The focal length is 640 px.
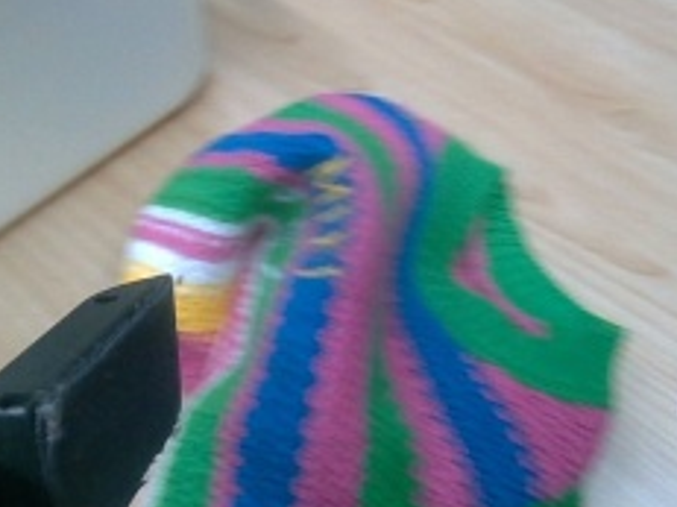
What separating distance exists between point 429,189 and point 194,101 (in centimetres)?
11.2

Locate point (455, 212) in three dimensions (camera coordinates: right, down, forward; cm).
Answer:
(3.8, -1.3, 20.7)

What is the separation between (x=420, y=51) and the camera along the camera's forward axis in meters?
0.278

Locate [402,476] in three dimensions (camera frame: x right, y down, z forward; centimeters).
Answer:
(1.5, 5.0, 14.1)

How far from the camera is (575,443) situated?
0.148 metres

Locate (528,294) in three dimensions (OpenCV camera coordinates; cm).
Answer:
(6.1, 1.3, 19.9)

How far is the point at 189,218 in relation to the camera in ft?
0.543

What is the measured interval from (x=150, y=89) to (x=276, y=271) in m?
0.113

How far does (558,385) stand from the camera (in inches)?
6.28

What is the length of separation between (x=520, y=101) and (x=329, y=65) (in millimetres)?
80

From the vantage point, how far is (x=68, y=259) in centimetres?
21.6

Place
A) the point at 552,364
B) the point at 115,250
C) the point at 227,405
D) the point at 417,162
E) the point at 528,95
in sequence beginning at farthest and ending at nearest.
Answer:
the point at 528,95 → the point at 115,250 → the point at 417,162 → the point at 552,364 → the point at 227,405

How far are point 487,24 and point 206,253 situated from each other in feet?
0.628

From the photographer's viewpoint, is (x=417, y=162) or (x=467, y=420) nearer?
(x=467, y=420)

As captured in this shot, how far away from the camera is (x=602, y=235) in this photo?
22.6 centimetres

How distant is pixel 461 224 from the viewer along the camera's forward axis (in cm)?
20.8

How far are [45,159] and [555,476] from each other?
0.184 metres

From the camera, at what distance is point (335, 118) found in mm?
173

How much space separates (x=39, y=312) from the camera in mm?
205

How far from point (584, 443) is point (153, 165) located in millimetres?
174

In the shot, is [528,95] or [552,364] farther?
[528,95]

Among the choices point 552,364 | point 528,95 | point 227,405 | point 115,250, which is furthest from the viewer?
point 528,95

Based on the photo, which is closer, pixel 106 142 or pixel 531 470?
pixel 531 470
